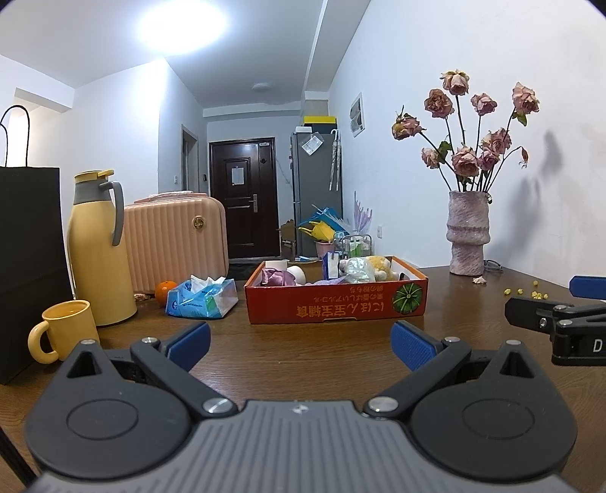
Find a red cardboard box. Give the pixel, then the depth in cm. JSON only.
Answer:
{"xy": [335, 305], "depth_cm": 48.5}

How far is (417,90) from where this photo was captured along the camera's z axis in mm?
1240

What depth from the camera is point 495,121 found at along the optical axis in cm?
73.4

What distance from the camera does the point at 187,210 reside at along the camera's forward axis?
2.046ft

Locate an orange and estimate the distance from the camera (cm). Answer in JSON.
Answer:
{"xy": [165, 291], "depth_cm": 57.4}

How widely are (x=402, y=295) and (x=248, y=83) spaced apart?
158.06 inches

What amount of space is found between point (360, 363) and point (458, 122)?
1078 millimetres

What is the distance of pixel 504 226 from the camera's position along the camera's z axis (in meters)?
0.779

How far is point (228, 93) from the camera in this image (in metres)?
3.757

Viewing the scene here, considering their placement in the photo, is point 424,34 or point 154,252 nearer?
point 154,252

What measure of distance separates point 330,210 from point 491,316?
8.534ft

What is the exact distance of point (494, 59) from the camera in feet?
2.064

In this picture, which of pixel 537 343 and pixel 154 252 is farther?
pixel 154 252

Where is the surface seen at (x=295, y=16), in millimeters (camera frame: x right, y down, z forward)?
(-59, -2192, 1952)

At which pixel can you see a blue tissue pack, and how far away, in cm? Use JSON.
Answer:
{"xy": [203, 297], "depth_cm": 52.9}

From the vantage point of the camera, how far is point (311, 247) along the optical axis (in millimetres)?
3286

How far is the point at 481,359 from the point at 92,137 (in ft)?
11.942

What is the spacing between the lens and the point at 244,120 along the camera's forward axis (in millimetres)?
4605

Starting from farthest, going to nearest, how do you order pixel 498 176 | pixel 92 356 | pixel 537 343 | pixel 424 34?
1. pixel 424 34
2. pixel 498 176
3. pixel 537 343
4. pixel 92 356

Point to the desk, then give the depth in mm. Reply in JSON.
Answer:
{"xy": [303, 364], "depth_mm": 360}

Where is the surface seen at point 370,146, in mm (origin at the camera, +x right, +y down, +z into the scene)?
(561, -866, 2162)
